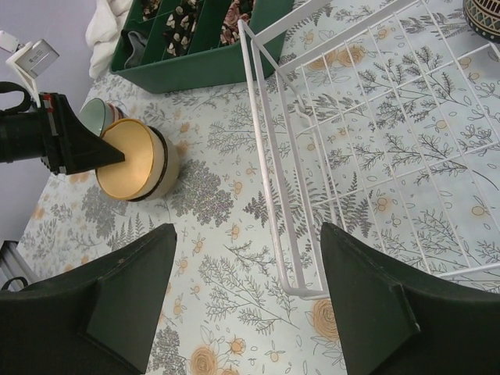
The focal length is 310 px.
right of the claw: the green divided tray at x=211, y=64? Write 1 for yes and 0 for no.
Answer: 0
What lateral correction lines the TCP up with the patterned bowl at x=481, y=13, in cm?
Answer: right by 18.3 cm
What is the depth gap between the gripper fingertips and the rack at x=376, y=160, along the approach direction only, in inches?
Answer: around 5.9 in
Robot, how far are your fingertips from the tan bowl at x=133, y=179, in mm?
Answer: around 314 mm
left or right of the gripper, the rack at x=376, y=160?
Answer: right
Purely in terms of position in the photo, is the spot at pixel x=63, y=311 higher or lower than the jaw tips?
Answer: lower
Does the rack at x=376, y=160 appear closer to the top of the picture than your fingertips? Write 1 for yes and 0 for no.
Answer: 1
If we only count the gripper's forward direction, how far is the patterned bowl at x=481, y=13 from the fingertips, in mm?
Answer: around 182 mm
